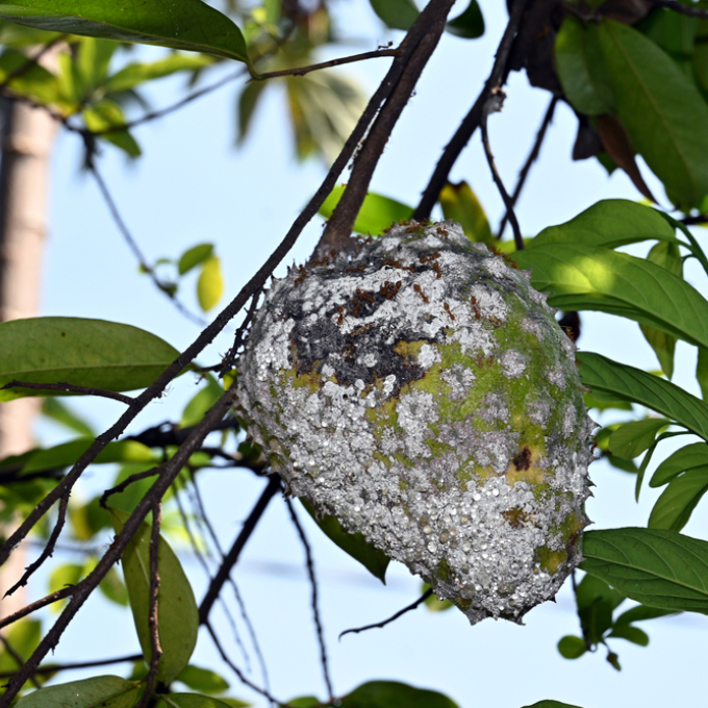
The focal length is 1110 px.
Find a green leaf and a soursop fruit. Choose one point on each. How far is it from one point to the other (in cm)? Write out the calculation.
Green leaf: at (54, 358), depth ≈ 52.4 cm
Soursop fruit: at (428, 413), depth ≈ 40.0 cm
Offset in the image plane ≈ 16.8 cm
Depth offset = 52.4 − 40.0 = 12.4 cm
Distance = √(offset in the image plane² + depth offset²) = √(16.8² + 12.4²) = 20.9 cm
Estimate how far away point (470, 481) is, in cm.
39.8
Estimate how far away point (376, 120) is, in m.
0.470
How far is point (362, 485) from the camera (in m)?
0.414
